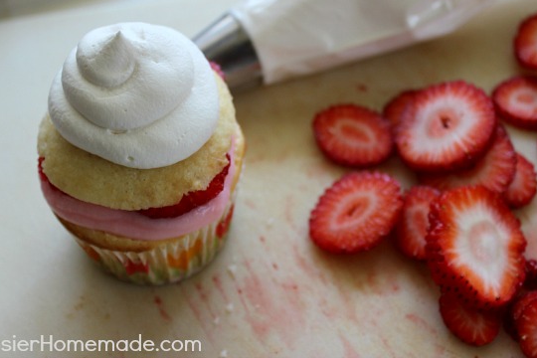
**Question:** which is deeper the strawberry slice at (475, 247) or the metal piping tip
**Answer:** metal piping tip

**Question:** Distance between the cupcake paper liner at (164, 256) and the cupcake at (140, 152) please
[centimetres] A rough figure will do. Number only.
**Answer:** 5

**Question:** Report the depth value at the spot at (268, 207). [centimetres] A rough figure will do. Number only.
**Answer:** 40

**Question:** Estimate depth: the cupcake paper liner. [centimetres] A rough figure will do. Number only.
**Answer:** 36

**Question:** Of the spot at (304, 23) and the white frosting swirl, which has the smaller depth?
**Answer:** white frosting swirl

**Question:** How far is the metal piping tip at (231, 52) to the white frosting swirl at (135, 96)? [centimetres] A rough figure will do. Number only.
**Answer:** 9

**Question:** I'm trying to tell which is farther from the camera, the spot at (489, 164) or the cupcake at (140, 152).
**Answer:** spot at (489, 164)

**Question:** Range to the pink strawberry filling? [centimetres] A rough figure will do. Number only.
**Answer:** 34

